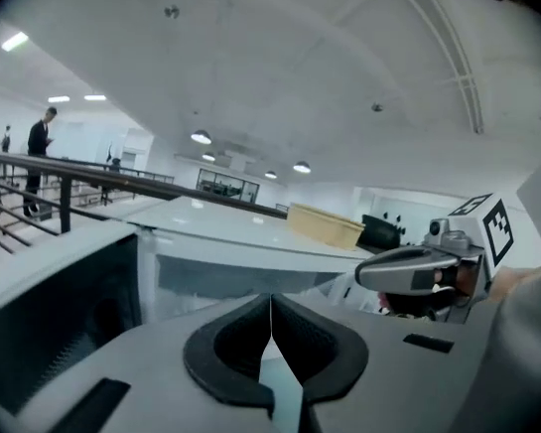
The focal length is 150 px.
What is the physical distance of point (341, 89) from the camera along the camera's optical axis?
2.028m

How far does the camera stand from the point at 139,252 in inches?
4.34

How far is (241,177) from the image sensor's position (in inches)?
253.28

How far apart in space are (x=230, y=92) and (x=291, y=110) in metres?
1.355

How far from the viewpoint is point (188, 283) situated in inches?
12.70

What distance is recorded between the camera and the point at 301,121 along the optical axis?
310.2 centimetres

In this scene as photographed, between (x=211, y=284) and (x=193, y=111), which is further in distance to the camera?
(x=193, y=111)

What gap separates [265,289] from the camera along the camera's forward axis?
1.381 feet

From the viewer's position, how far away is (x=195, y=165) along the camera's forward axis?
5957 millimetres

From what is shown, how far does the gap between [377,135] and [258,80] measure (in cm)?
267.1

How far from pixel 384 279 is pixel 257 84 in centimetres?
345.0

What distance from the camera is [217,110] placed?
3.215 meters

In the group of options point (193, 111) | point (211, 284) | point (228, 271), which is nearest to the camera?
point (211, 284)

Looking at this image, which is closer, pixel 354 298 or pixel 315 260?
pixel 315 260

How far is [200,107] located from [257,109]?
4.992ft

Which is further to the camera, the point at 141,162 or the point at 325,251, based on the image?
the point at 141,162

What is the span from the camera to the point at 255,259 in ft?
0.542

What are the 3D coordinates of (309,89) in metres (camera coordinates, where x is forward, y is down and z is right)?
(2.246, -2.317, 0.721)

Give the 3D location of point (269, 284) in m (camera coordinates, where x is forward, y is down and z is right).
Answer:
(0.449, 0.216, -0.002)

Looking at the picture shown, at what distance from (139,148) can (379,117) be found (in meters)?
6.401

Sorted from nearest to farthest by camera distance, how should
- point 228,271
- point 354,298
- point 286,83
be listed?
point 354,298 → point 228,271 → point 286,83

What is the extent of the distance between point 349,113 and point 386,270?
3.447 m

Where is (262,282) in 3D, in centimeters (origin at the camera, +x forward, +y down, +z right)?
(44.7, 20.8, -2.4)
